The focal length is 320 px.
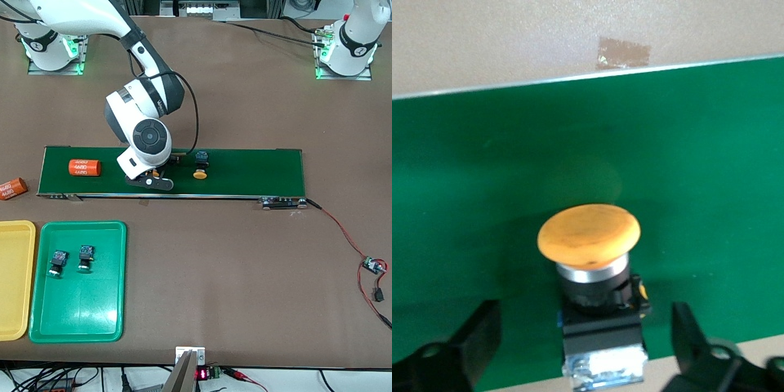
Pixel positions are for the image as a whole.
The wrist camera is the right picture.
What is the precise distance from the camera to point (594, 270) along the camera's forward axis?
12.9 centimetres

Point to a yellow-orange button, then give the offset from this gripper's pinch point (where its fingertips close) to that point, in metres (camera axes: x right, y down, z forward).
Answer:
(589, 235), offset (0.000, -0.045, -0.039)

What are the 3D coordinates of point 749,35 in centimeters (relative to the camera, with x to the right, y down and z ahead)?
(9.3, -9.3, 17.5)

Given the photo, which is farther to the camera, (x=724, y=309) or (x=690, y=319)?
(x=724, y=309)

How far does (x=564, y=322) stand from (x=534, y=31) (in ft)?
0.479

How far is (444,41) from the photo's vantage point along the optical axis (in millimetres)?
168

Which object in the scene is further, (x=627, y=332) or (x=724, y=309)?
(x=724, y=309)

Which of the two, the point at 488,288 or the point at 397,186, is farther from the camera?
the point at 488,288

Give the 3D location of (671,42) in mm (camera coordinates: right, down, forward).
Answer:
(47, -87, 174)

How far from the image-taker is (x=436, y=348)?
0.113 meters

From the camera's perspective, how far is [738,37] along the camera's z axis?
0.576 ft

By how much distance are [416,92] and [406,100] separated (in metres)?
0.075

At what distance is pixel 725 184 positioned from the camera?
13.4 cm

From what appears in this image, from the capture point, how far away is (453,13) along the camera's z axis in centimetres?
16.3

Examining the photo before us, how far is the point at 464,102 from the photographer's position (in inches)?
4.48

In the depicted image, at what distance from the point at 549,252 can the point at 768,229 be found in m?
0.103

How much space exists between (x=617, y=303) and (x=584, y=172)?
2.29 inches

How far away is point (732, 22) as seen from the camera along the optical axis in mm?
172
